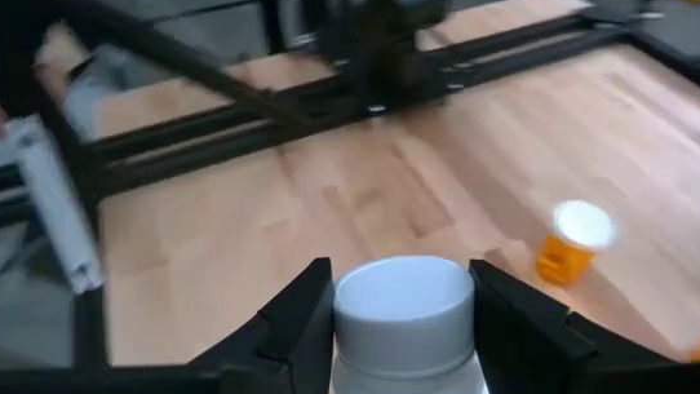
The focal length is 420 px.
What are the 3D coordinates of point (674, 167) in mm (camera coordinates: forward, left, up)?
(440, -354, 32)

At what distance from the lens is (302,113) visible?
48.4 cm

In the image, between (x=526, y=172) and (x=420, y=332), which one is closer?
(x=420, y=332)

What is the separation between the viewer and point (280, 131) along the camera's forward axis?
1.592ft

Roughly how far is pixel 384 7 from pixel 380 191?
0.184 m

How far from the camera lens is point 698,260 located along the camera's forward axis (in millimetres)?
364

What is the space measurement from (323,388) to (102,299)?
0.357 metres

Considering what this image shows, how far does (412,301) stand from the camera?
0.090 metres

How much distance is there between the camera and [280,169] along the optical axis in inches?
18.25

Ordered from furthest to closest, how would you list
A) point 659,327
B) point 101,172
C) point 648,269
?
1. point 101,172
2. point 648,269
3. point 659,327

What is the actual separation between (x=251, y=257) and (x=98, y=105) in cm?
33.5

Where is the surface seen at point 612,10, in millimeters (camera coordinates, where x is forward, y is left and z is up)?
(628, -404, 286)

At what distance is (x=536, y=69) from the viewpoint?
0.571m

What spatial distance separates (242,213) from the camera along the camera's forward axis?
42.5 cm

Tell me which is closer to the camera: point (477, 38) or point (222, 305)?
point (222, 305)

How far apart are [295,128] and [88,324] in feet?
0.901

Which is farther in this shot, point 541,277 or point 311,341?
point 541,277

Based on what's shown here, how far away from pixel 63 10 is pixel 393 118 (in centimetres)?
33.1

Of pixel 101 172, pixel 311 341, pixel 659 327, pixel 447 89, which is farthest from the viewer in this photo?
pixel 447 89

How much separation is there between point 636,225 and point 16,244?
0.603 meters

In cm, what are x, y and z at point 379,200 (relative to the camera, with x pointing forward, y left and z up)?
(42.8, -3.0, -0.4)

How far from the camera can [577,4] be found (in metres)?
0.673

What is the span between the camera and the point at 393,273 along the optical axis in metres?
0.100
